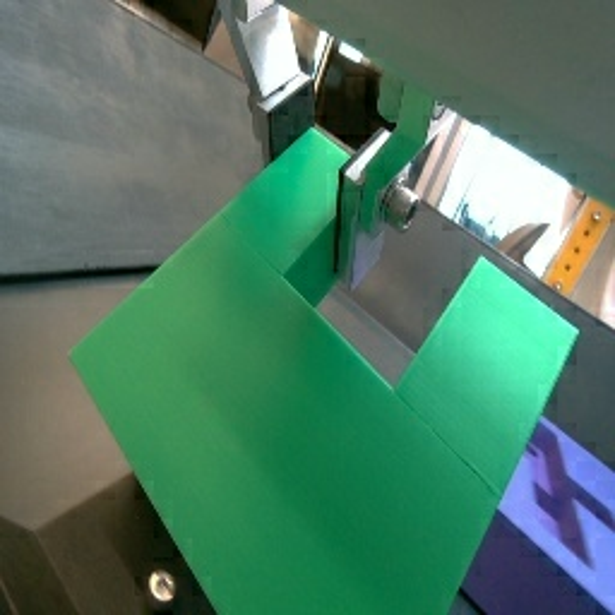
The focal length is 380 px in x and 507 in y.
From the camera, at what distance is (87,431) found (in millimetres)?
199

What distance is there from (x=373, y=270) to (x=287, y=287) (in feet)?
1.537

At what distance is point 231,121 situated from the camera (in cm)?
49.7

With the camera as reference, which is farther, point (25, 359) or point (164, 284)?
point (25, 359)

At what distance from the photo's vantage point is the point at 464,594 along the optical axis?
0.243m

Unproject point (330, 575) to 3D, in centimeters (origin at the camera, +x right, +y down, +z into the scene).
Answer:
(0.6, 4.4, 8.1)

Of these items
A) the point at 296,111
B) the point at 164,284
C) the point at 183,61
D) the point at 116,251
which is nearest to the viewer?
the point at 164,284

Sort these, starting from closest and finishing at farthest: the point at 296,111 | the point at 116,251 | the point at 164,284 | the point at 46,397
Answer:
the point at 164,284, the point at 296,111, the point at 46,397, the point at 116,251

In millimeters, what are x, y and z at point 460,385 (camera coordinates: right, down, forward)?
(42, 15, 97)

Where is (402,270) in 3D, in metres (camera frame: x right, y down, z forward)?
(0.149, -0.040, 0.549)

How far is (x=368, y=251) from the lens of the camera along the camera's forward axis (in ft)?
0.450

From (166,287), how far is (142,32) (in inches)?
14.40

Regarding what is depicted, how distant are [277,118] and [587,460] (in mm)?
418

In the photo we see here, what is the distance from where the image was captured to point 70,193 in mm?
287

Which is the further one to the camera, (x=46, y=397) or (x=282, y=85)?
(x=46, y=397)

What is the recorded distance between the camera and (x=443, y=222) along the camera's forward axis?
52.7 cm

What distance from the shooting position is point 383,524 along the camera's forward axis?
85mm

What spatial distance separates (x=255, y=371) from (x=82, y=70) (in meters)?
0.321

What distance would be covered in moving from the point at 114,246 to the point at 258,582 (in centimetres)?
28.5

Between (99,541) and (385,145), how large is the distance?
0.532 ft

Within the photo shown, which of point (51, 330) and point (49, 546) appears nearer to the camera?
point (49, 546)

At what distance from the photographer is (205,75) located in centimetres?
46.7

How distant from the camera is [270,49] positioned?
12.3cm
